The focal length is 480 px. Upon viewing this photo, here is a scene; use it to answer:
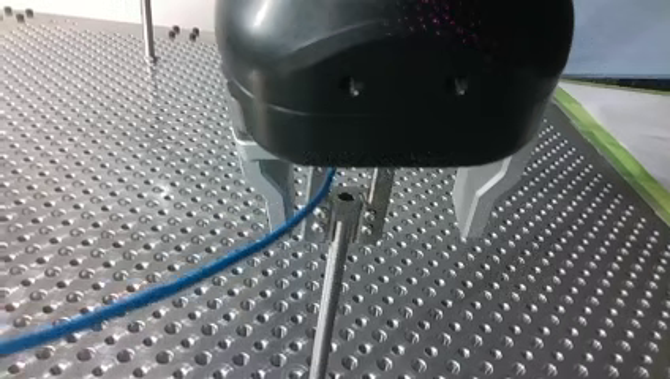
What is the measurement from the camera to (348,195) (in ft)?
0.604

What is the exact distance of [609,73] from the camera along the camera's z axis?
33.22 inches

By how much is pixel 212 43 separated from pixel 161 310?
52.7 cm

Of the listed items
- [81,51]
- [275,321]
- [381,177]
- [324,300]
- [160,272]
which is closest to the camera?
[381,177]

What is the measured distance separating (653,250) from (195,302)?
373 mm

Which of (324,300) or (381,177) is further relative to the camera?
(324,300)

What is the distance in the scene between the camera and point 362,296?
0.315m

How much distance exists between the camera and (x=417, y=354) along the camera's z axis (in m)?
0.282

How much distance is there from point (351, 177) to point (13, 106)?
0.335 metres

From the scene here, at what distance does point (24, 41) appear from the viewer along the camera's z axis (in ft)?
2.018

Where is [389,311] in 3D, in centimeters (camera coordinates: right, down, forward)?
(3.1, 6.9, 30.7)

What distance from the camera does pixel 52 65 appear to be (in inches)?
22.15

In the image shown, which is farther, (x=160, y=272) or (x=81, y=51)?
(x=81, y=51)

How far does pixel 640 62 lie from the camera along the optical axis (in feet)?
2.861

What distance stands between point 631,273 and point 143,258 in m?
0.363

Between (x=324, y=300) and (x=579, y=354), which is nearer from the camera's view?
(x=324, y=300)

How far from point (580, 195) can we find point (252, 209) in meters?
0.319

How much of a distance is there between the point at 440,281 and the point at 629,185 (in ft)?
0.969

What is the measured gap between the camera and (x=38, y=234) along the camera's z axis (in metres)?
0.323

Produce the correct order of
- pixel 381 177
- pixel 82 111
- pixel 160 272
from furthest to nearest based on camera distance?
pixel 82 111
pixel 160 272
pixel 381 177

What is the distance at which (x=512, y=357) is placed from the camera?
289 millimetres

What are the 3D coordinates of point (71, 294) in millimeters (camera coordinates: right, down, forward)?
(-159, 53, 286)

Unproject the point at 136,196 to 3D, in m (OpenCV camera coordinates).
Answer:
(-0.157, -0.006, 0.372)
